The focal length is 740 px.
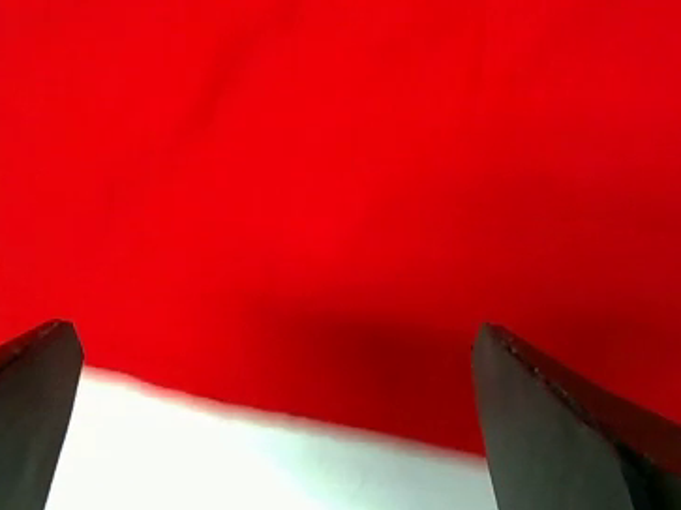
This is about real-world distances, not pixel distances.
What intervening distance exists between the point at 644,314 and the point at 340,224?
0.312ft

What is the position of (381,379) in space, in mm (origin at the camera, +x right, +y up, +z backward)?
(13, -42, -245)

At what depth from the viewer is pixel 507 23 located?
0.698ft

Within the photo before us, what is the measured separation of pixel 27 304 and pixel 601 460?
0.243 m

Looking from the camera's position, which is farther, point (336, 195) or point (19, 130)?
point (19, 130)

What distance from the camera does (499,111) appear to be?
0.218 m

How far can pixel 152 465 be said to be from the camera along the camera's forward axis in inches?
10.93

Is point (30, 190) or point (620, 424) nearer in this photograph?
point (620, 424)

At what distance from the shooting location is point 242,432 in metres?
0.264

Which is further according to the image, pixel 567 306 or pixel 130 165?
pixel 130 165

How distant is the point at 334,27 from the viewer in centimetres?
22.5

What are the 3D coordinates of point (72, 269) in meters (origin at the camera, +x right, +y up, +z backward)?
(-0.100, -0.005, -0.269)

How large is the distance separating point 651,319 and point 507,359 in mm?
108

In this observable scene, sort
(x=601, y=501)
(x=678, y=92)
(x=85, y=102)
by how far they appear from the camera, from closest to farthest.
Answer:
(x=601, y=501) → (x=678, y=92) → (x=85, y=102)

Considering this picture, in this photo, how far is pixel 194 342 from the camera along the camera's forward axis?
0.262m

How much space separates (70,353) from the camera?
0.141 meters

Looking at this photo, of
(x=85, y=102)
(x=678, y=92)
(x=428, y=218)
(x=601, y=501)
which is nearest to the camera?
(x=601, y=501)

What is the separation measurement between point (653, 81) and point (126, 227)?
0.175 meters

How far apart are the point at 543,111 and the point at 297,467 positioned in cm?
14.6

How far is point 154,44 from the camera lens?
242 mm

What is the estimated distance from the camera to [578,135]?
0.701 ft

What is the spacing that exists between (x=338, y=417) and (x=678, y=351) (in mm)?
109

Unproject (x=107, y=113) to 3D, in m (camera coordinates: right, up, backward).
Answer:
(-0.081, 0.049, -0.251)
